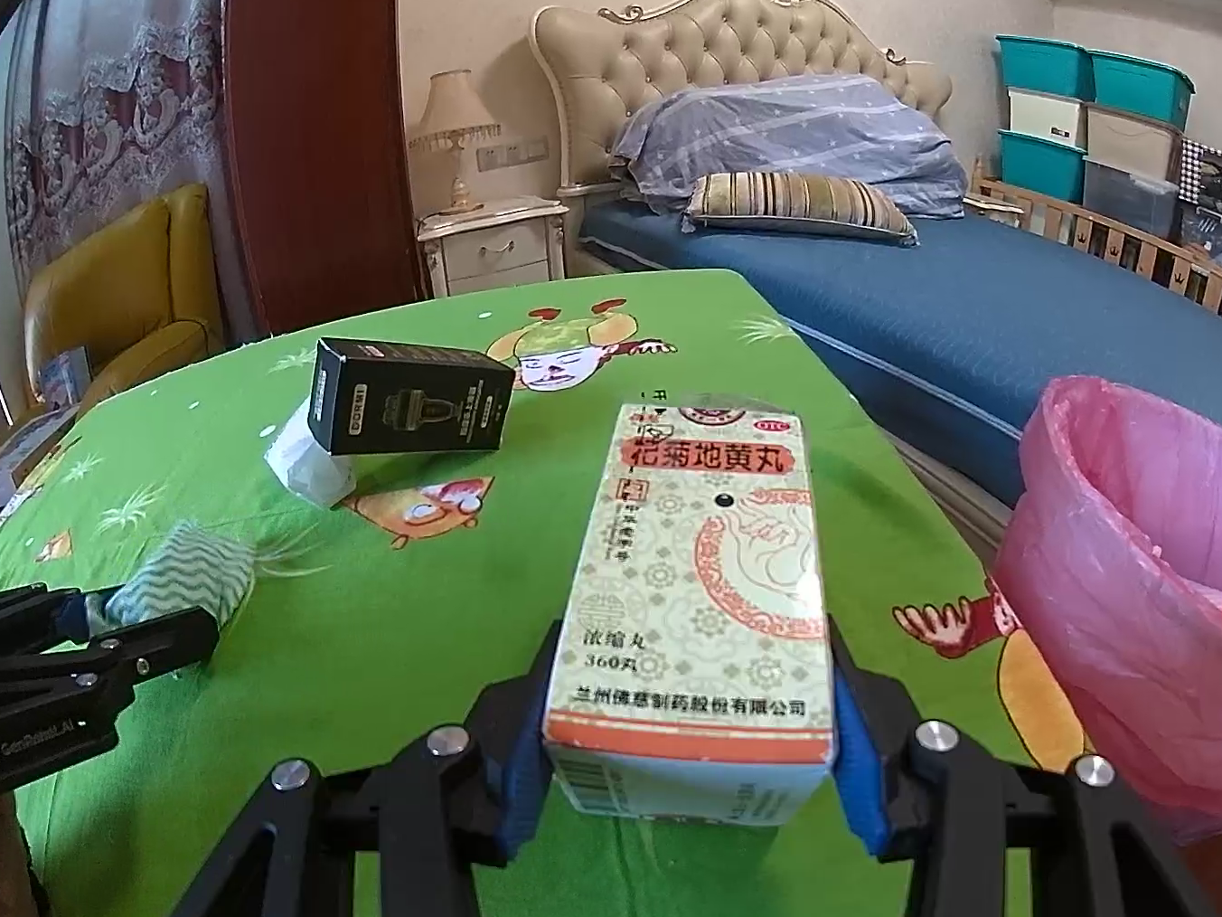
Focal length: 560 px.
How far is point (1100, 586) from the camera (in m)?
0.15
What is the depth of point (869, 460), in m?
0.24
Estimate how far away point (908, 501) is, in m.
0.21
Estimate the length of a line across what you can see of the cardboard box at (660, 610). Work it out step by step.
Real size ≈ 5.0 cm
Endpoints: (568, 604), (825, 622)
Size in pixels = √((825 − 568)² + (622 − 604)²) = 258 px
